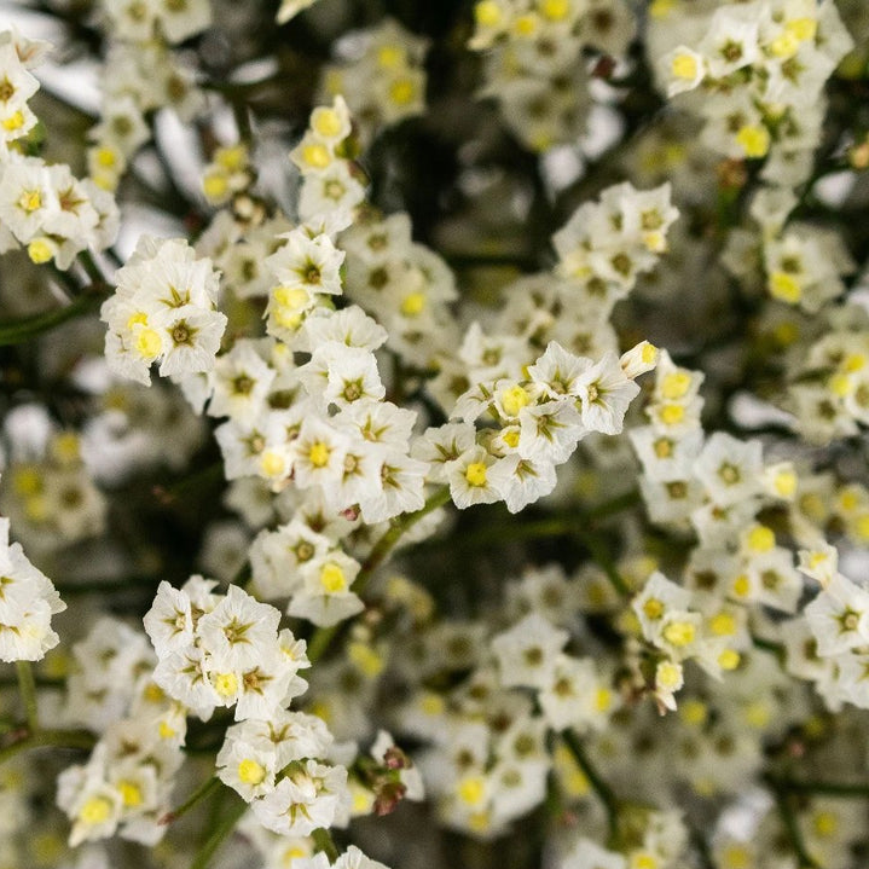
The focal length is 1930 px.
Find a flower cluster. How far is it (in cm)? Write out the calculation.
Position in the image: (122, 743)
Edge pixels: (115, 620), (125, 838)
Size in pixels = √((125 − 115)² + (838 − 620)²) = 218 px
Real size ≈ 3.1 cm
Depth = focal length × real size / size in pixels = 1930 × 3.1 / 218 = 27.4 cm
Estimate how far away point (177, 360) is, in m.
0.25
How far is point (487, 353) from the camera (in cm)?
27.1
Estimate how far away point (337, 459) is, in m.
0.24
